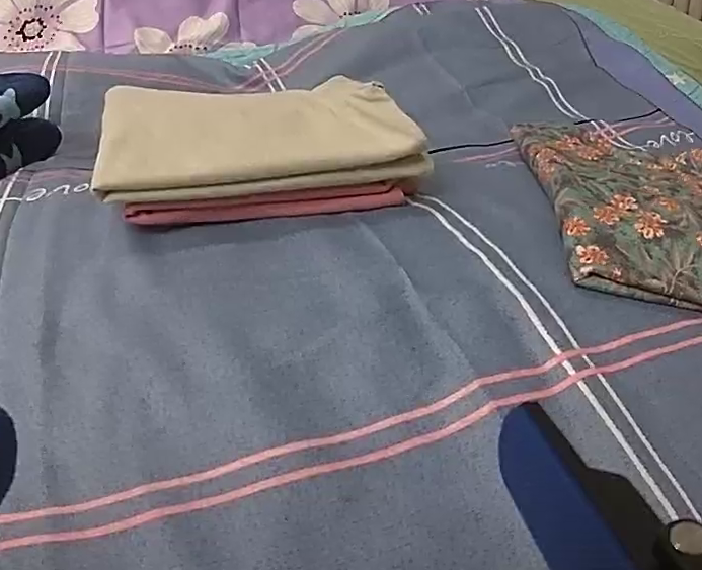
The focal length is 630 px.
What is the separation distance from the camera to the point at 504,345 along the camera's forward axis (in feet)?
1.045

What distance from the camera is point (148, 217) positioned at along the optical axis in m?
0.366

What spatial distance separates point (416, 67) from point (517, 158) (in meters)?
0.233

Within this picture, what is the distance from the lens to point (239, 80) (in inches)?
29.39

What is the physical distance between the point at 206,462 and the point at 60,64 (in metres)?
0.609

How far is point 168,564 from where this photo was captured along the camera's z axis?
21.3 centimetres

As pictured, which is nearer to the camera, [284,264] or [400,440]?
[400,440]

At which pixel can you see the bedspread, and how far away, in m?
(255,452), 0.261 m

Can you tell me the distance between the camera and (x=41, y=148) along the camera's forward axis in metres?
0.492

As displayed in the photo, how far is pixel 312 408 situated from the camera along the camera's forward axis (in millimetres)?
283

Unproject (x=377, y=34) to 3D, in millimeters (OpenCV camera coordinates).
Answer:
(39, -310, 734)

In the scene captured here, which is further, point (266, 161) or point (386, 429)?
point (266, 161)

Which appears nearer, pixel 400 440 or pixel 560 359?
pixel 400 440

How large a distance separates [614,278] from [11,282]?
1.170 feet

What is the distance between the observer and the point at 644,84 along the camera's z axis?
649mm

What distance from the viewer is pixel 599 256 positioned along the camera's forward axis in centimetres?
36.3

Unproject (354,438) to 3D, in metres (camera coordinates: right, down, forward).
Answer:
(0.002, 0.068, 0.271)

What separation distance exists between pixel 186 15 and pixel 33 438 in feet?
2.975
